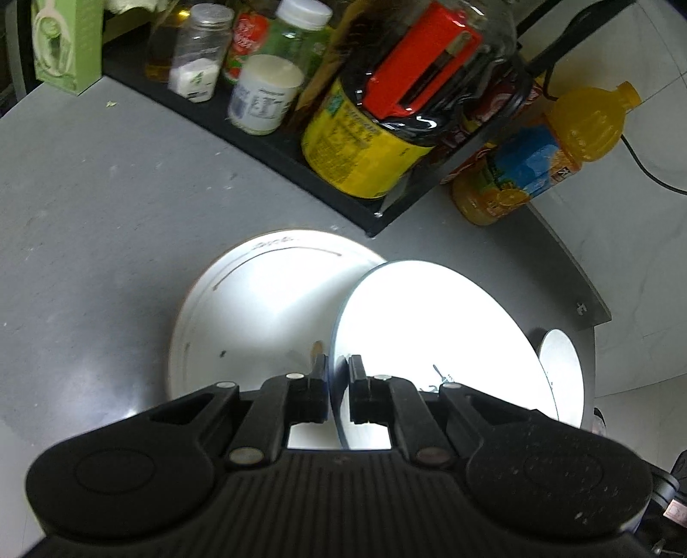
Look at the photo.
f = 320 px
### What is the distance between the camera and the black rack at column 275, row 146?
26.4 centimeters

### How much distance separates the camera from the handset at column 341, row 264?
not visible

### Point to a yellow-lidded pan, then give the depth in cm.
no yellow-lidded pan in view

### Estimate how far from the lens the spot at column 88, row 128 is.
19.0 centimeters

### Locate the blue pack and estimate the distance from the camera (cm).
not visible

